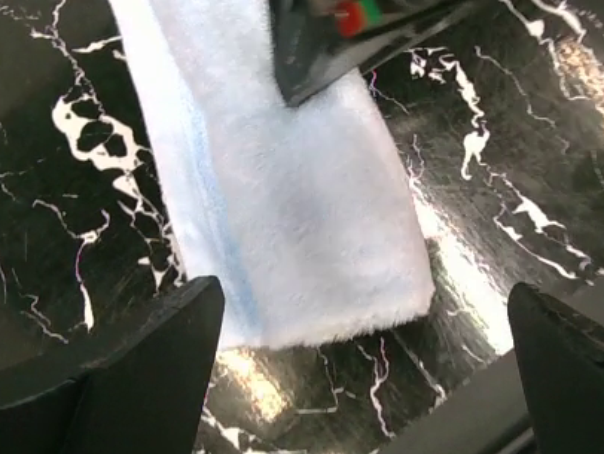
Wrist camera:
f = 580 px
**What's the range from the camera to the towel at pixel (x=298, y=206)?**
About 19.9 cm.

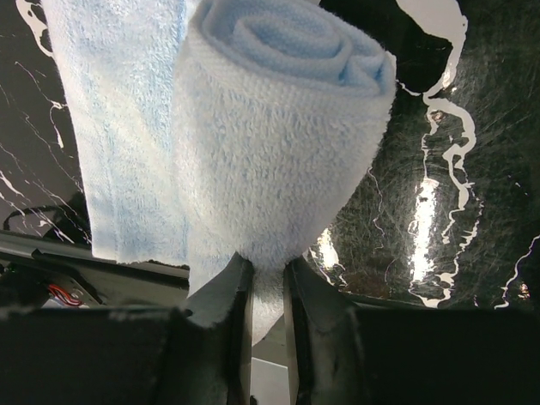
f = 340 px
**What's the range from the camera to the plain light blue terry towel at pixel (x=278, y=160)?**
About 9.6 cm.

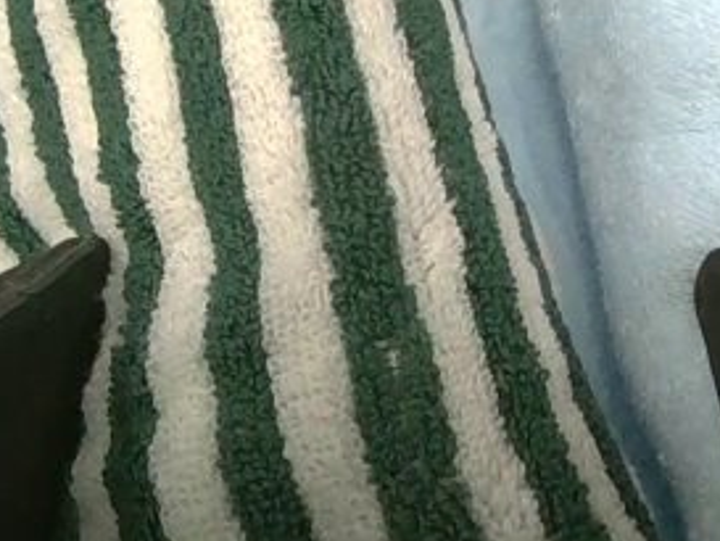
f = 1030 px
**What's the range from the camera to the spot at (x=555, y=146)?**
About 17.3 cm.

